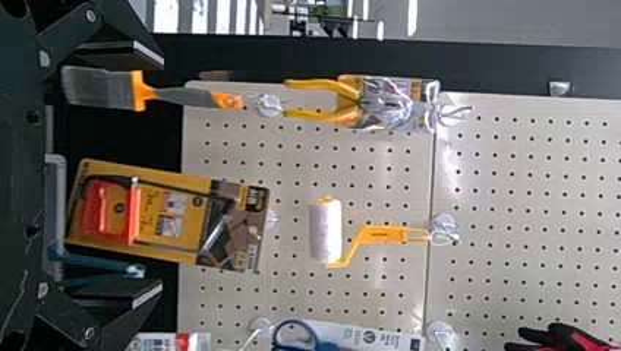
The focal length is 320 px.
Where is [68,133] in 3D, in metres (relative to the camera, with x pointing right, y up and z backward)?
(-0.416, 0.070, -0.538)

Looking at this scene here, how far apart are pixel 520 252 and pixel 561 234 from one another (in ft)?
0.235

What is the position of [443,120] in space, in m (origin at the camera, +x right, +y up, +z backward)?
(0.209, 0.085, -0.500)

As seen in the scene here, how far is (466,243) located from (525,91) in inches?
11.01

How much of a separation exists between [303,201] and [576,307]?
1.551 feet

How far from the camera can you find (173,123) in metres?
0.526

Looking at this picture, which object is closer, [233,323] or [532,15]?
[233,323]

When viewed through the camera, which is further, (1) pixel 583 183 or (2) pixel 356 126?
(1) pixel 583 183

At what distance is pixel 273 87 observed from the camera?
50.7 cm

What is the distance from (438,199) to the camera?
505 millimetres

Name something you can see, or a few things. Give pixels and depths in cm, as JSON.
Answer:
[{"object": "roller", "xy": [327, 228], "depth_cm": 39.6}]

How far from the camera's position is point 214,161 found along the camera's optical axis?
19.61 inches

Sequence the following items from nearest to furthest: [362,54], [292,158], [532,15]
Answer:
[292,158] → [362,54] → [532,15]

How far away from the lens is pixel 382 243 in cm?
50.6

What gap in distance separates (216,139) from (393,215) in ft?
1.001

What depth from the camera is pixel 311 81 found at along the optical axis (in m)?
0.398

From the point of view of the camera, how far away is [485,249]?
50.6 centimetres

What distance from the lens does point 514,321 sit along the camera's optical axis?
508 millimetres
